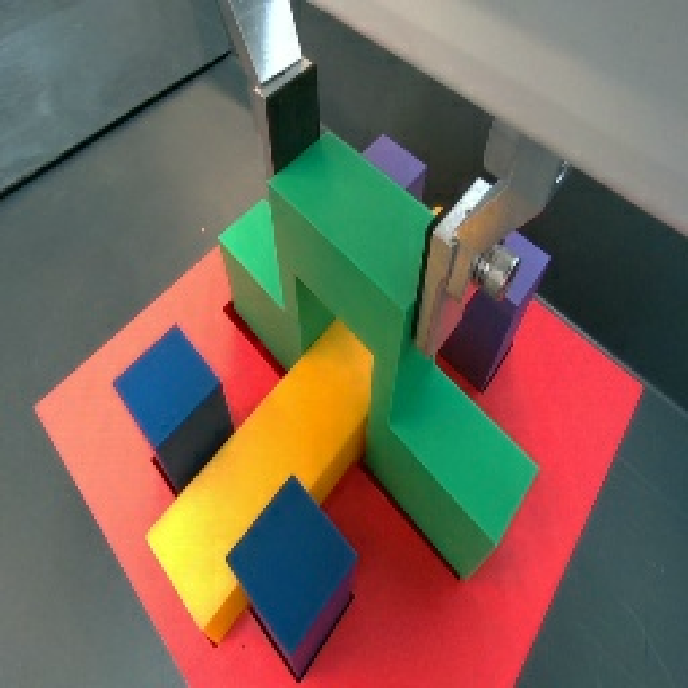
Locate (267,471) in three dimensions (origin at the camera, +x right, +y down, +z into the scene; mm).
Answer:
(-28, 40, 173)

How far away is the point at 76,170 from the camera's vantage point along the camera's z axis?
37.3cm

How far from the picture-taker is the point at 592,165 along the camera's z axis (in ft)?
0.218

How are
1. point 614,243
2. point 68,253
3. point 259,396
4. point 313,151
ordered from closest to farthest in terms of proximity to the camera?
point 313,151 < point 259,396 < point 614,243 < point 68,253

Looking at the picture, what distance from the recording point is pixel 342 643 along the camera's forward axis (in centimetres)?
17.1

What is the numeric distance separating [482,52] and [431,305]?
5.5cm

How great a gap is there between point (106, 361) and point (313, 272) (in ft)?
0.458

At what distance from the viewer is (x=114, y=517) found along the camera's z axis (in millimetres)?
191

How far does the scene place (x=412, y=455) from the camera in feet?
0.538

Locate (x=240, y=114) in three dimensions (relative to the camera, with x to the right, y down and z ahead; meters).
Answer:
(-0.095, -0.170, 0.412)

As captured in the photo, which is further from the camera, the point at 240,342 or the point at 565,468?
the point at 240,342

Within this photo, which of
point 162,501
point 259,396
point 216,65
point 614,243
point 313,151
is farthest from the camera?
point 216,65

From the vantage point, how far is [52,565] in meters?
0.232

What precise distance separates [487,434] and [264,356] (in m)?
0.152

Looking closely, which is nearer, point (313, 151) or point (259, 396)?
point (313, 151)

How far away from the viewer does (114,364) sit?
22.6 centimetres

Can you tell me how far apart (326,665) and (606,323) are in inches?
10.06

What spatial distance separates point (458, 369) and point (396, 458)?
67 mm

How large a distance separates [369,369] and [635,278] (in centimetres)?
19.6

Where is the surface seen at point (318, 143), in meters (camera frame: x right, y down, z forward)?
(-0.007, -0.057, 0.159)

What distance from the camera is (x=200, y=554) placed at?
159mm

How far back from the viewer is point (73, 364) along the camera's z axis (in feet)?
0.945
